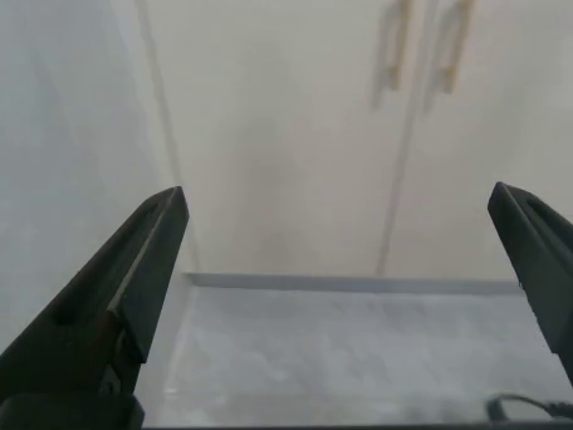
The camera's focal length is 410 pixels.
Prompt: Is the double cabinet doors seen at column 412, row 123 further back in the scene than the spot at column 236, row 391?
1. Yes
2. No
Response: 2.

